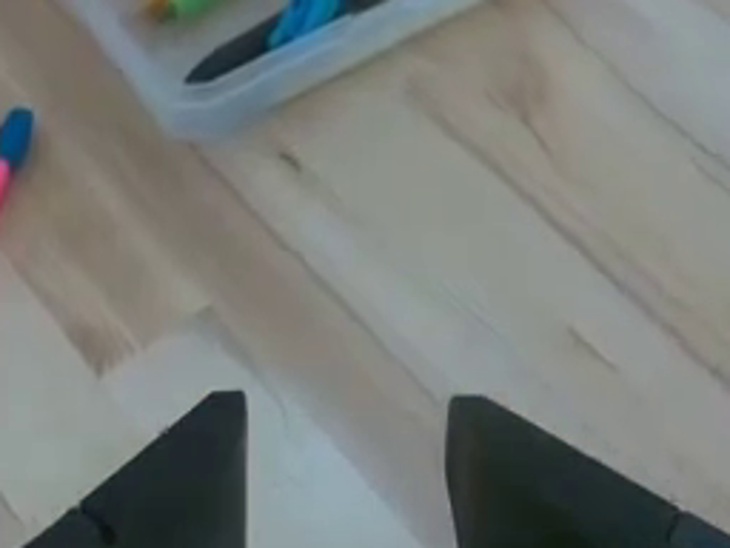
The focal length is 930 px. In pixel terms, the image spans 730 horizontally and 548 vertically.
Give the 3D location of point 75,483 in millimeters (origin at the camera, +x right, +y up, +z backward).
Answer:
(-87, -63, -271)

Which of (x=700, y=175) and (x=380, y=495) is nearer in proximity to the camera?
(x=380, y=495)

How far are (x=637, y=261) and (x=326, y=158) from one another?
4.49 inches

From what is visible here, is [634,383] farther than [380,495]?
Yes

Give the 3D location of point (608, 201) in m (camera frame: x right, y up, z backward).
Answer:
(0.086, 0.026, -0.345)

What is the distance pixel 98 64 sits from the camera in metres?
0.352

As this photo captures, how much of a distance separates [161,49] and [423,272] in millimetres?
135

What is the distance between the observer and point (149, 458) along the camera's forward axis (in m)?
0.085

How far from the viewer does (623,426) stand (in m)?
0.301

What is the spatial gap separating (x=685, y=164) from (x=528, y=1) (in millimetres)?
94

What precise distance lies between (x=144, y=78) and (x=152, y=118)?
0.026 meters

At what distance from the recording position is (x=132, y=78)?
0.324m

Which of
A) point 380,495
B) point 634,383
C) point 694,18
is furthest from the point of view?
point 694,18

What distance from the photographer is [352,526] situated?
0.903 feet

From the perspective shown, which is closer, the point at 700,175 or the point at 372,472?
the point at 372,472

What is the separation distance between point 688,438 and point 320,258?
0.425 feet

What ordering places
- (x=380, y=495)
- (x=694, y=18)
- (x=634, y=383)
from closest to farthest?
(x=380, y=495) < (x=634, y=383) < (x=694, y=18)

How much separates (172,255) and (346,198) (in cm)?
6.5

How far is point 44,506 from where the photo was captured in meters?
0.267

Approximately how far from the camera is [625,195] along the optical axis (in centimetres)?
34.6

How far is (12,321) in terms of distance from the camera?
295mm

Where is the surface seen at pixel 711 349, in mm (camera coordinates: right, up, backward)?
(112, -25, -319)

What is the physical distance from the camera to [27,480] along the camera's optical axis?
0.270m
